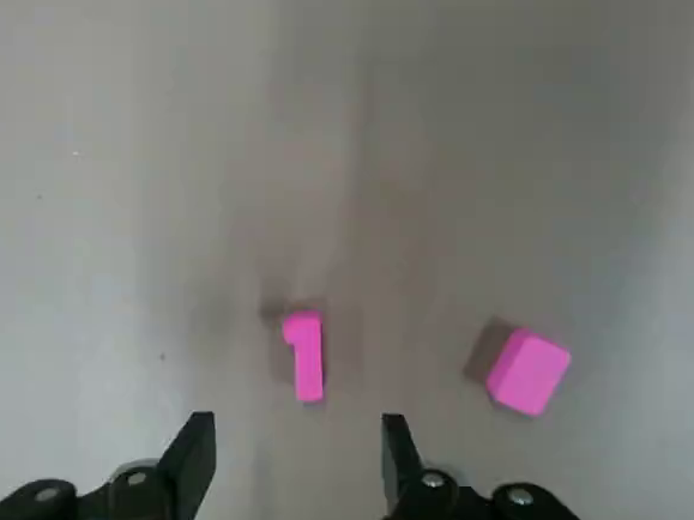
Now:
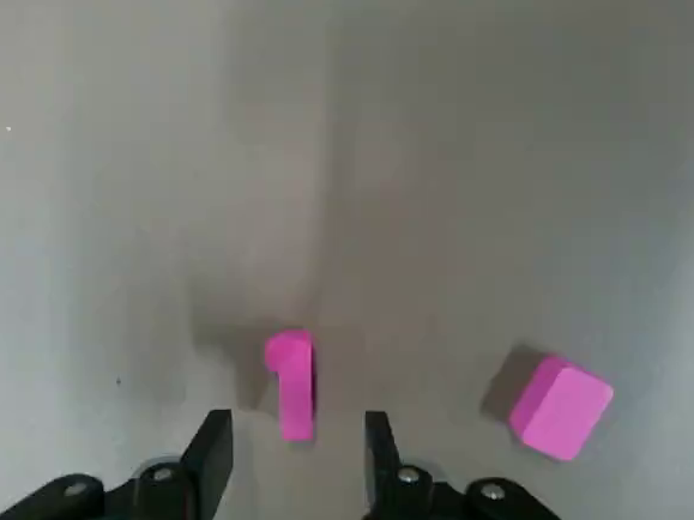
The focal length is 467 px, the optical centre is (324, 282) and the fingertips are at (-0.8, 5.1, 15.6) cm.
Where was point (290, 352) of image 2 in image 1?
[304, 329]
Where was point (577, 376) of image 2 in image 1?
[540, 345]
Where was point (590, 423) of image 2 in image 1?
[552, 384]
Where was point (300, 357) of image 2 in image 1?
[311, 332]
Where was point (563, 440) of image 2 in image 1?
[530, 398]
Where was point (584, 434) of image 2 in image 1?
[547, 393]
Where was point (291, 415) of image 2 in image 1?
[305, 382]
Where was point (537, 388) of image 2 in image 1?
[508, 356]
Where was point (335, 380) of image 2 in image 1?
[341, 352]
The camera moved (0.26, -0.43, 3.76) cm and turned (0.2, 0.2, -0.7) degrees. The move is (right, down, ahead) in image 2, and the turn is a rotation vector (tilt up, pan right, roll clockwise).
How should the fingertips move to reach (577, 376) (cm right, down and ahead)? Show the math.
Match in image 1: (540, 345)
Lens distortion: small
Corrected for the turn = (540, 345) rotated by (-0.2, -0.2, 0.7) degrees = (537, 349)
Shift in x = 537 − 577 = -40 px
Pixels from centre = 537 − 324 = 213 px
Depth = (focal length × move right − pixels from centre × move ahead) ÷ shift = (467 × 0.26 − 213 × 3.76) ÷ (-40) = (121.42 − 800.88) ÷ (-40) = -679.46 ÷ (-40) = 17.0 cm
Right of the camera = (x − centre x) × depth ÷ focal length = (577 − 324) × 17.0 ÷ 467 = 9.2 cm
Down from the camera = (y − centre y) × depth ÷ focal length = (376 − 282) × 17.0 ÷ 467 = 3.4 cm
From the fingertips = (right, down, depth) − fingertips = (9.2, 3.4, 17.0) − (-0.8, 5.1, 15.6) = (10.0, -1.7, 1.4) cm
Is that point where the fingertips would close? no
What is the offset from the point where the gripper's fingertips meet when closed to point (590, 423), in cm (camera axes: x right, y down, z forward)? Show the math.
Match in image 1: (552, 384)
Lens distortion: small
Corrected for the turn = (552, 384) rotated by (-0.2, -0.2, 0.7) degrees = (549, 388)
Shift in x = 549 − 590 = -41 px
Pixels from centre = 549 − 324 = 225 px
Depth = (focal length × move right − pixels from centre × move ahead) ÷ shift = (467 × 0.26 − 225 × 3.76) ÷ (-41) = (121.42 − 846) ÷ (-41) = -724.58 ÷ (-41) = 17.7 cm
Right of the camera = (x − centre x) × depth ÷ focal length = (590 − 324) × 17.7 ÷ 467 = 10.1 cm
Down from the camera = (y − centre y) × depth ÷ focal length = (423 − 282) × 17.7 ÷ 467 = 5.3 cm
From the fingertips = (right, down, depth) − fingertips = (10.1, 5.3, 17.7) − (-0.8, 5.1, 15.6) = (10.9, 0.2, 2.1) cm
Is that point where the fingertips would close? no
